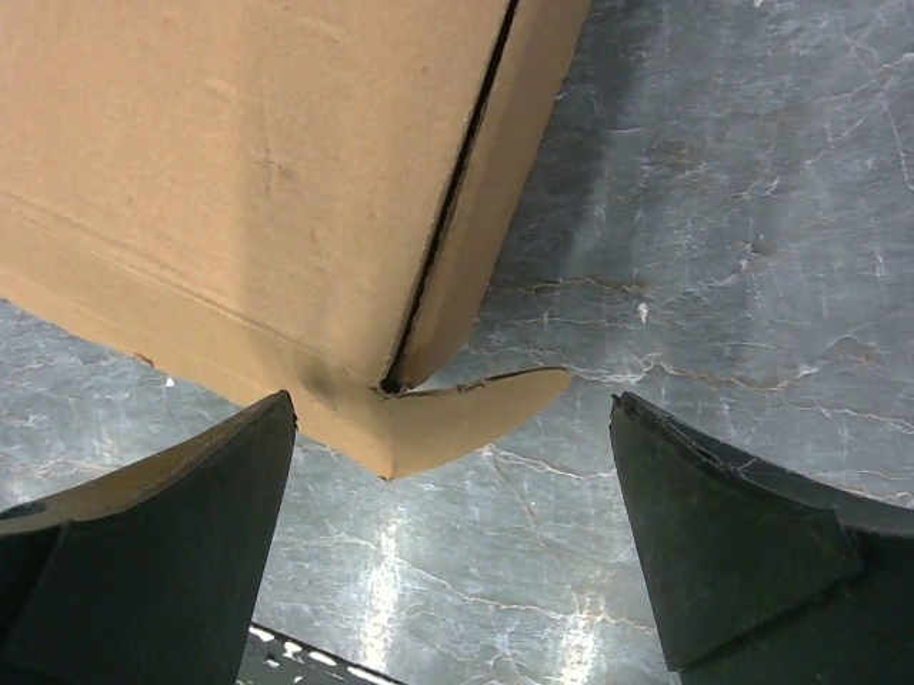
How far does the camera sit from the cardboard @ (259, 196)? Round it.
0.13 metres
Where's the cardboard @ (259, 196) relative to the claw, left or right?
Left
